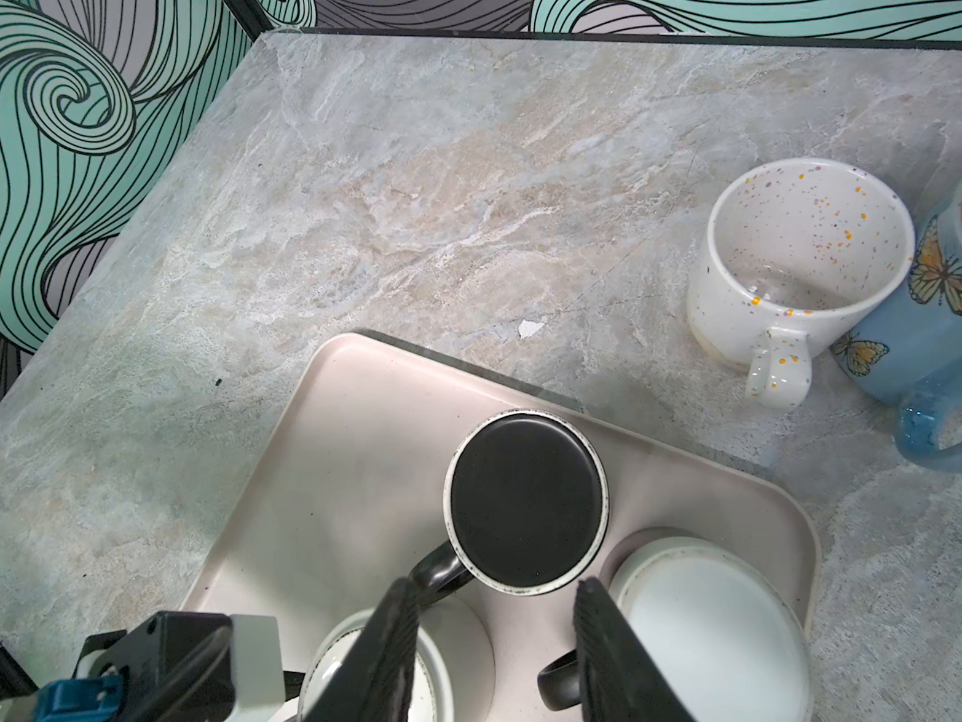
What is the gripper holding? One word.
Nothing

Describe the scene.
A pale tray holding several mugs, some upside down, sits on a grey, marble-patterned surface. A white speckled mug and a blue mug with butterflies stand off the tray to the right, and dark gripper fingers reach in from the bottom. The background has a swirling green, grey and black pattern.

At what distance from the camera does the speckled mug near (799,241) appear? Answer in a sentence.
Looking through the camera, the speckled mug near (799,241) is about 26.7 centimetres away.

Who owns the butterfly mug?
I can't tell who owns it from the photo.

